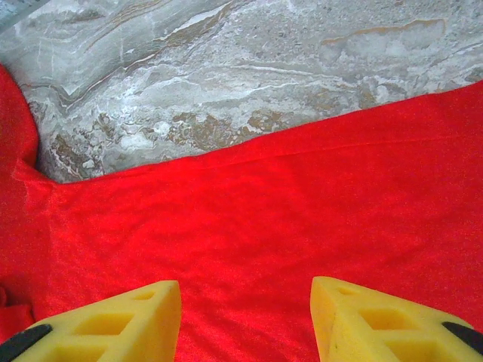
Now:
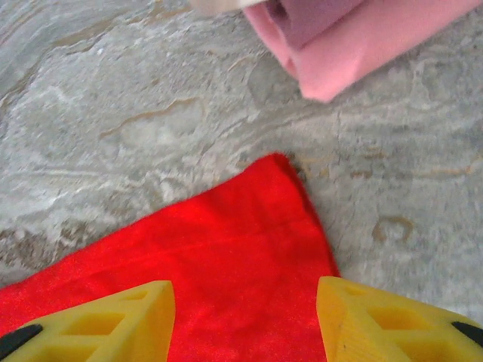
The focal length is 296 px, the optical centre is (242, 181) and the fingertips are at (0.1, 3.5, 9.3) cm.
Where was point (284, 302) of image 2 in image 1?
out of view
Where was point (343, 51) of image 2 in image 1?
out of view
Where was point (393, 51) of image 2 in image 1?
out of view
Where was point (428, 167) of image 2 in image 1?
out of view
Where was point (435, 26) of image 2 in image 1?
out of view
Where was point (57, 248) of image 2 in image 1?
[239, 133]
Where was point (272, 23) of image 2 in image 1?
out of view
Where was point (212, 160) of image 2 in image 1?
[441, 72]
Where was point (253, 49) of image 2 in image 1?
out of view
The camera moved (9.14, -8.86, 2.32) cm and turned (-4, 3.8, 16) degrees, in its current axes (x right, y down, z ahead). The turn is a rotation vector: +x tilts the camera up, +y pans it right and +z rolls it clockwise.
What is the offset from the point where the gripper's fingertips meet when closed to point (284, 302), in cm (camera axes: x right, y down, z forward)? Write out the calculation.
Match in image 1: out of view, so can't triangulate
Depth by eye ≈ 13.2 cm
Right of the camera = (x − centre x) × depth ÷ focal length = (284 − 242) × 13.2 ÷ 296 = 1.9 cm
Down from the camera = (y − centre y) × depth ÷ focal length = (302 − 181) × 13.2 ÷ 296 = 5.4 cm
Offset = (right, down, depth) − fingertips = (1.9, 5.4, 13.2) − (0.1, 3.5, 9.3) = (1.8, 1.9, 3.9) cm
Between the fingers? no
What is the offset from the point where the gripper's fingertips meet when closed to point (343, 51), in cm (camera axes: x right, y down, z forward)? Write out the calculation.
Match in image 1: out of view, so can't triangulate
Depth by eye ≈ 9.7 cm
Right of the camera = (x − centre x) × depth ÷ focal length = (343 − 242) × 9.7 ÷ 296 = 3.3 cm
Down from the camera = (y − centre y) × depth ÷ focal length = (51 − 181) × 9.7 ÷ 296 = -4.3 cm
Offset = (right, down, depth) − fingertips = (3.3, -4.3, 9.7) − (0.1, 3.5, 9.3) = (3.2, -7.8, 0.4) cm
Between the fingers? no
